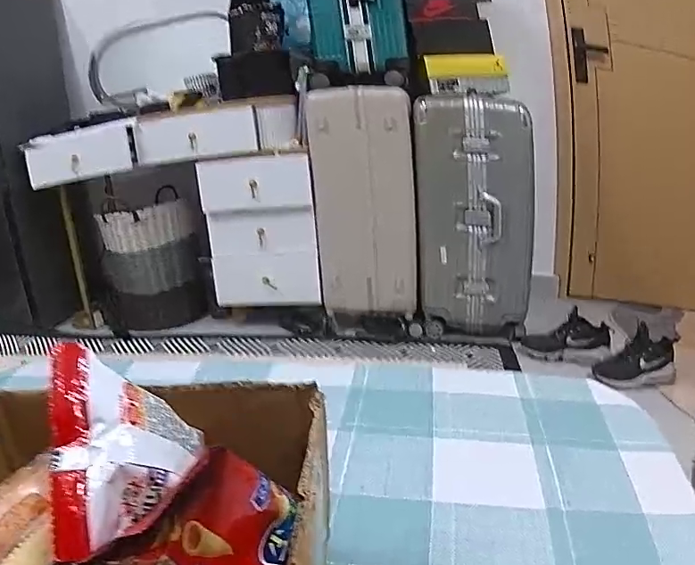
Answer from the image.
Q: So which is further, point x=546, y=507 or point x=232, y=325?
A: point x=232, y=325
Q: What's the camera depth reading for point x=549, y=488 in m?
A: 0.39
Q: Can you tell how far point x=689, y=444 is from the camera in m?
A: 1.34
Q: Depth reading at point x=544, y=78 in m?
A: 2.33
